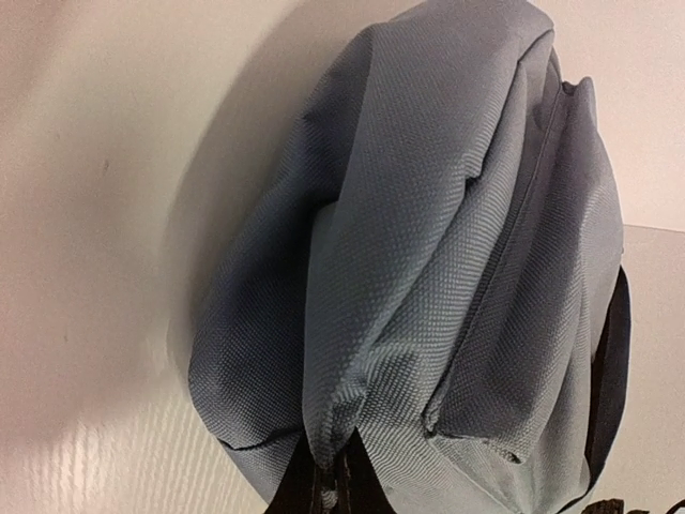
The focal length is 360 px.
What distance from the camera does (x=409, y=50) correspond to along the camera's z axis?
0.102 m

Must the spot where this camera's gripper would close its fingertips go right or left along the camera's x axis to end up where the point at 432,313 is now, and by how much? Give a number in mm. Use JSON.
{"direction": "right", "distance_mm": 24}

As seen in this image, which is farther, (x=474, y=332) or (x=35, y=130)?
(x=474, y=332)

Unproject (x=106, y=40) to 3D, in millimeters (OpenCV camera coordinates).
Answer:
(-65, -60, 78)

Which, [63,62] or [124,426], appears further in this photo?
[124,426]

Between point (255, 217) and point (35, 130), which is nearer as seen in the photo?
point (35, 130)

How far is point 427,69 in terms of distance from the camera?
98 mm

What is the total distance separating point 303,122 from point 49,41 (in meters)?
0.086

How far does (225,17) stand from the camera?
105 mm

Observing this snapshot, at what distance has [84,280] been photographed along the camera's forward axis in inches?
3.32

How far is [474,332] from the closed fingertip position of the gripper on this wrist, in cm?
5.1

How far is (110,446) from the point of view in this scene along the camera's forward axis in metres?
0.090

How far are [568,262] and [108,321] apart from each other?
14.7 centimetres

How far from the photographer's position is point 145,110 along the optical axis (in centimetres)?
9.2

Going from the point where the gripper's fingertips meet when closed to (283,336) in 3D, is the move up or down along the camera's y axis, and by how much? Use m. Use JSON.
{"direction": "up", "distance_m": 0.026}

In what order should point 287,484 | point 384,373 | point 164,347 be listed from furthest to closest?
1. point 164,347
2. point 384,373
3. point 287,484

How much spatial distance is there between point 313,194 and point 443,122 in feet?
0.151

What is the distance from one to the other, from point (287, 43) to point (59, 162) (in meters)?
0.093

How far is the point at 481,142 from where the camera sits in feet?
0.300

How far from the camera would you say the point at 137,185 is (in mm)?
94

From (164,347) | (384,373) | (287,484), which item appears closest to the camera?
(287,484)

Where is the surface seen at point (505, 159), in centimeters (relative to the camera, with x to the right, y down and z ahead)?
(5.1, -2.7, 9.8)

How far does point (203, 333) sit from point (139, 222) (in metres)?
0.038

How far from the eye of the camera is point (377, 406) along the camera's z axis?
85 mm

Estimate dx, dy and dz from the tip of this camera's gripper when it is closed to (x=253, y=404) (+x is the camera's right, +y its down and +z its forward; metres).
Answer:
(-0.024, -0.007, 0.004)

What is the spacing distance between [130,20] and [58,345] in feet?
0.315

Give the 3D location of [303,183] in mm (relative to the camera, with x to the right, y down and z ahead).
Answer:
(-9, -21, 114)
